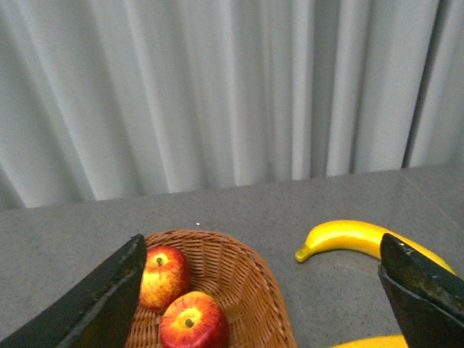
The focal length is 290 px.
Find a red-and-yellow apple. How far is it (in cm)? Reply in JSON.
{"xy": [193, 322], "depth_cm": 28.1}
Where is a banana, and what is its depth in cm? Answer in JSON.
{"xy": [351, 235], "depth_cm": 41.6}
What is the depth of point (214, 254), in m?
0.386
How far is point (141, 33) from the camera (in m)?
0.470
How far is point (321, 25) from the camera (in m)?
0.494
